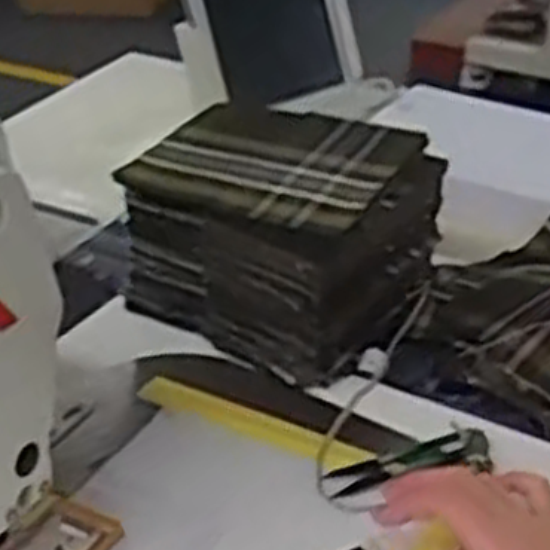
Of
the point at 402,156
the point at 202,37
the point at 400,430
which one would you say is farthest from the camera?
the point at 202,37

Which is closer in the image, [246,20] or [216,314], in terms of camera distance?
[216,314]

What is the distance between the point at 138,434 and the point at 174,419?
1.14 inches

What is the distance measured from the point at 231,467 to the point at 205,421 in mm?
49

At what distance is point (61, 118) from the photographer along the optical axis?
1.22 m

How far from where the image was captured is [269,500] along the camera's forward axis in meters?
0.69

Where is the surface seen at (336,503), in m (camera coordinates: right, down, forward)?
(0.036, 0.134, 0.685)

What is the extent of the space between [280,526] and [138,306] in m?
0.25

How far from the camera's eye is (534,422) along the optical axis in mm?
746

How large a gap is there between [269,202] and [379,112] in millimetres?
413

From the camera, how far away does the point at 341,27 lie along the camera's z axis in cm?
114.7

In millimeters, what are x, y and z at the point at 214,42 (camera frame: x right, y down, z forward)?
(-53, -205, 1064)

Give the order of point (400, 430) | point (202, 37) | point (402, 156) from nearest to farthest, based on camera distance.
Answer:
point (400, 430), point (402, 156), point (202, 37)

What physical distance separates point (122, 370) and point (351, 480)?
195mm

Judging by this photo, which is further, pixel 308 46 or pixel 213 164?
pixel 308 46

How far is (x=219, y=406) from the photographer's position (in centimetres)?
77.3

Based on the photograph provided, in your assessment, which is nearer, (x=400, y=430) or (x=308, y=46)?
(x=400, y=430)

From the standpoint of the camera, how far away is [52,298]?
0.56m

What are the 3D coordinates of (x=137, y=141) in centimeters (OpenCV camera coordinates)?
(-13.8, -13.3, 120.4)

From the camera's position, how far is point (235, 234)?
75.8cm

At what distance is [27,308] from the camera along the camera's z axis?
1.774 ft

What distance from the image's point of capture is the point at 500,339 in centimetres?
78.8

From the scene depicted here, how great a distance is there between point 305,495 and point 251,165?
0.23m
